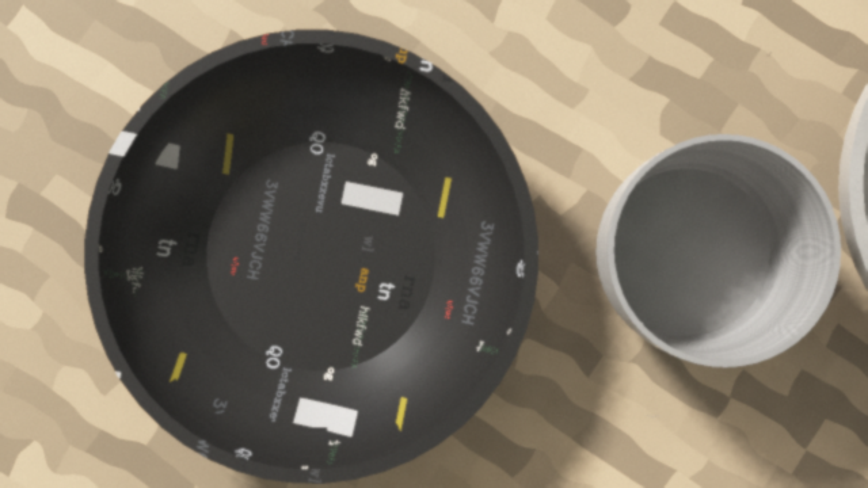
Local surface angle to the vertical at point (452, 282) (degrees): 55 deg
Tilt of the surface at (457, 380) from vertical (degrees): 39 deg
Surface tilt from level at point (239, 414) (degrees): 45 deg
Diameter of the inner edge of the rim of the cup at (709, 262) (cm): 5.4 cm
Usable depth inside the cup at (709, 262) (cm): 4.1 cm
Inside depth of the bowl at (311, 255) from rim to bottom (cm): 2.5 cm
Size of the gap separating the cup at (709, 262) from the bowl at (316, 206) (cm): 1.6 cm
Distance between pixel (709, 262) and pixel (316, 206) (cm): 11.2 cm
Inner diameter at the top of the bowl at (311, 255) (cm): 11.1 cm
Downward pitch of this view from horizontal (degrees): 89 deg
